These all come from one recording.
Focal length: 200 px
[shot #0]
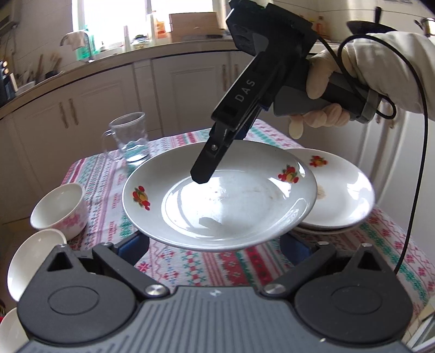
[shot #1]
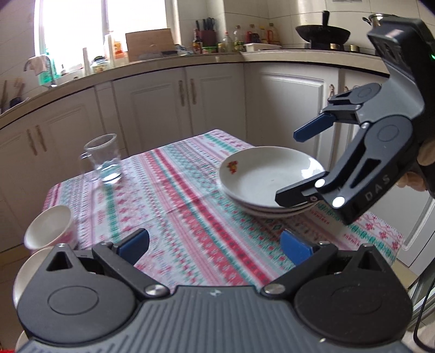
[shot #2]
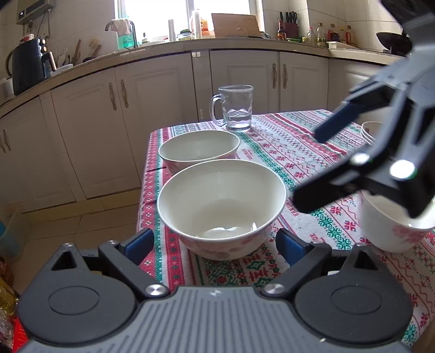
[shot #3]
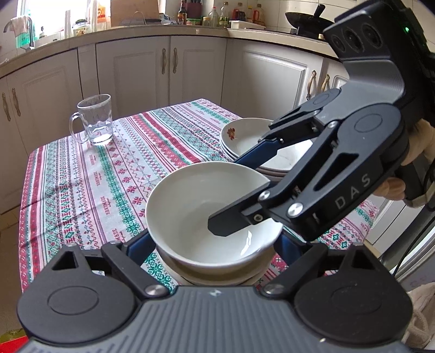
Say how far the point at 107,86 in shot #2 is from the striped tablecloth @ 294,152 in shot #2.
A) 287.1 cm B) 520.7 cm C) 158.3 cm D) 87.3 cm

D) 87.3 cm

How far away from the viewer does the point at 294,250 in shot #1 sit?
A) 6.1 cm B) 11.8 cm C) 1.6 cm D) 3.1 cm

B) 11.8 cm

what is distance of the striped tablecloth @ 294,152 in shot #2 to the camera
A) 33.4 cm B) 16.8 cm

A) 33.4 cm

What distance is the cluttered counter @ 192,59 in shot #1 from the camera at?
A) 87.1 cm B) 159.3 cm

A) 87.1 cm

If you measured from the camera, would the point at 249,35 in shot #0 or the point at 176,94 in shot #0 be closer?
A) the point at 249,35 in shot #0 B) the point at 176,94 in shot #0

A) the point at 249,35 in shot #0

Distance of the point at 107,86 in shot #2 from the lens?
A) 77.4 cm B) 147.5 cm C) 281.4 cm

A) 77.4 cm

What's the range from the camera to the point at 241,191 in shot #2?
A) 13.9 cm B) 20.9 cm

B) 20.9 cm

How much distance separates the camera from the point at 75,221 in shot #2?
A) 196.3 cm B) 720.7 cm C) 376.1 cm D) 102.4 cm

D) 102.4 cm

